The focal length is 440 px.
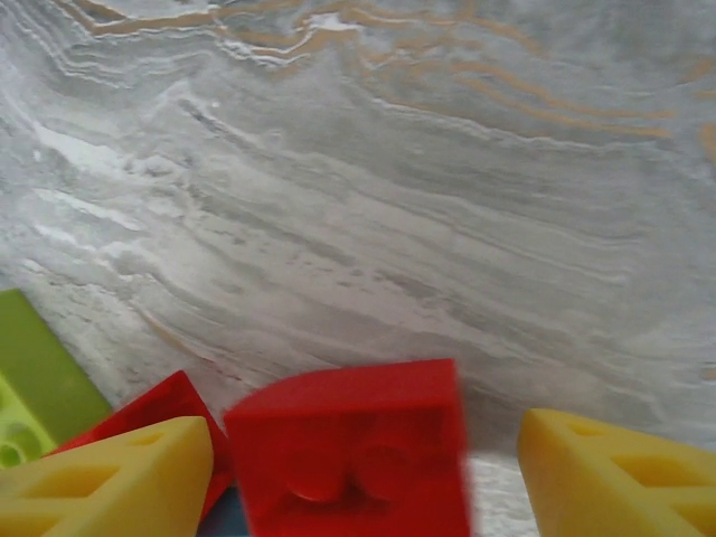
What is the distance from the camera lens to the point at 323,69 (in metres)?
0.095

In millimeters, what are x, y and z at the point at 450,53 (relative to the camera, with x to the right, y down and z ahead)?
(19, -44, 89)

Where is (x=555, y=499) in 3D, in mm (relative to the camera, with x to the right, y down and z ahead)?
(35, 42, 78)

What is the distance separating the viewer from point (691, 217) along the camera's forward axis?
0.282ft

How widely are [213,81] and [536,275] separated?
0.085 metres

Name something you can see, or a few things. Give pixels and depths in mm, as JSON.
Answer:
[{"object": "red brick", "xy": [352, 453], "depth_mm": 86}]

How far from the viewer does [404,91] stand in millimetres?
92

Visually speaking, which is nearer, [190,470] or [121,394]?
[190,470]

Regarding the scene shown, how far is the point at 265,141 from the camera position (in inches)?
3.96

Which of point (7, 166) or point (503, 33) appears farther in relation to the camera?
point (7, 166)

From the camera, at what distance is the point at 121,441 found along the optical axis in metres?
0.077

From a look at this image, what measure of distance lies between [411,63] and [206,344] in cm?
8.4

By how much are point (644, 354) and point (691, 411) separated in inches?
0.63

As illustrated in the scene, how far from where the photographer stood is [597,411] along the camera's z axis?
0.317ft

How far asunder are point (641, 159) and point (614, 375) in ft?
0.150

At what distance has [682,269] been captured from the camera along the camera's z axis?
0.288 ft

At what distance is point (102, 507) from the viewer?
5.8 centimetres
